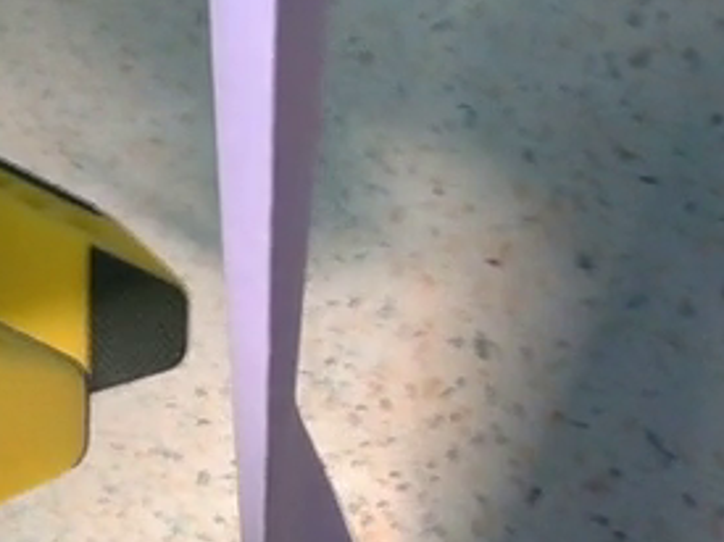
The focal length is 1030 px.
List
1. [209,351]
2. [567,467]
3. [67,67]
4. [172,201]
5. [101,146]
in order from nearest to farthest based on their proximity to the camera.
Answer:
[567,467] < [209,351] < [172,201] < [101,146] < [67,67]

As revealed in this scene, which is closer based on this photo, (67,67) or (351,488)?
(351,488)

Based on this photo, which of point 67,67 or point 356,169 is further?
point 67,67

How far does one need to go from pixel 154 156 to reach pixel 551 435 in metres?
0.157

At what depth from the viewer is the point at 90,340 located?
193 millimetres

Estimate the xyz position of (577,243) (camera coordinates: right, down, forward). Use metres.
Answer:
(0.037, -0.005, 0.185)

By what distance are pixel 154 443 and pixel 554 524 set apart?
5.24 inches

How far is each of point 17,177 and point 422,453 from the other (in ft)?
0.326

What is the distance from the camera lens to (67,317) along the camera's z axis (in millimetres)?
192

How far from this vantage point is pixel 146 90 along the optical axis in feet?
0.989

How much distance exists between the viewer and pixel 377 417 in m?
0.217

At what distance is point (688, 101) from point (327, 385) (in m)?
0.098

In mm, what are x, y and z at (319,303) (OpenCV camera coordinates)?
(-10, 8, 234)

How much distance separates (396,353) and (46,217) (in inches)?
3.00

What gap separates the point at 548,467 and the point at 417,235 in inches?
2.19

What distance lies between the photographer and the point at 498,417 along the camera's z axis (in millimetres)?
194

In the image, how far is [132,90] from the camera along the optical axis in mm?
308

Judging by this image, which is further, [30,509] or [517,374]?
[30,509]

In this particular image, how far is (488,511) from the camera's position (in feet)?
0.633

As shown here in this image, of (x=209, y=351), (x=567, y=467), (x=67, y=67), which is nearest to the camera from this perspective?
(x=567, y=467)

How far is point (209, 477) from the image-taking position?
10.20 inches

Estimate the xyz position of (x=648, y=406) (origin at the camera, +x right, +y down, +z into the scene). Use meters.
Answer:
(0.046, 0.022, 0.172)

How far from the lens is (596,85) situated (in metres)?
0.186
